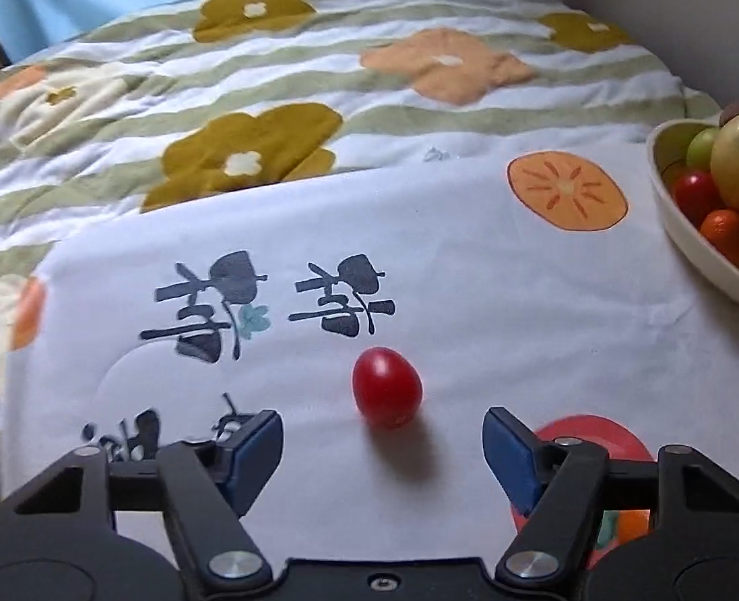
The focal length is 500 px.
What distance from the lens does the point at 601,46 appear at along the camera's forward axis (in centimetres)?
85.6

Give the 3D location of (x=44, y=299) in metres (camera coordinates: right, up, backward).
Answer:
(-0.197, 0.001, -0.258)

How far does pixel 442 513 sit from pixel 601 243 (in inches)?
7.51

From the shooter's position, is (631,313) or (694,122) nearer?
(631,313)

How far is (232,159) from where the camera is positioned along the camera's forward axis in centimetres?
63.8

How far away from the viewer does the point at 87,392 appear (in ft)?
0.730

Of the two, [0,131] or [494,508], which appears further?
[0,131]

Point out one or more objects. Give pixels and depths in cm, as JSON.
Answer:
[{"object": "flowered quilt", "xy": [56, 135], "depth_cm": 70.3}]

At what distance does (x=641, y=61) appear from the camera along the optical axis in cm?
79.4

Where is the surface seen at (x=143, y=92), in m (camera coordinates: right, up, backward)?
(-0.409, 0.375, -0.786)

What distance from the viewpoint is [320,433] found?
215 millimetres

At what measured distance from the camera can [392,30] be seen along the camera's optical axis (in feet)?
2.868

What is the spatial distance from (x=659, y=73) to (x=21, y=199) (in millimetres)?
1122

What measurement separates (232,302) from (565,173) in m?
0.238

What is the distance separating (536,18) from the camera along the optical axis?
37.84 inches

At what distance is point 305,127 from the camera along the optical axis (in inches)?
26.20

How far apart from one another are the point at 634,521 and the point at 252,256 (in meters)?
0.233
